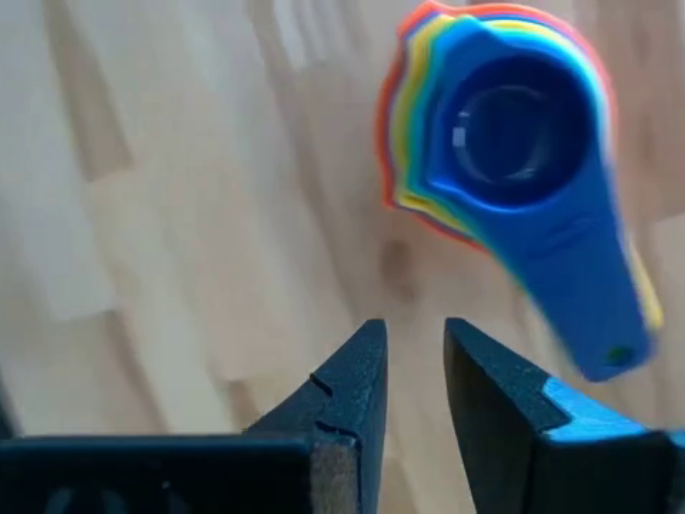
What's nearer the camera in this picture, the point at [597, 120] or the point at [293, 93]?
Answer: the point at [597, 120]
I'd like the distance from the camera to the point at [641, 253].
Answer: 213 millimetres
For this image, determine the depth of the point at [657, 357].
Answer: 221 millimetres
What's the range from the camera to the point at [100, 303]?
Answer: 271 millimetres
How far away does the point at [404, 407] sit from the point where this was shot?
Answer: 250 millimetres
Report the depth value at the point at [59, 90].
Answer: 252 millimetres
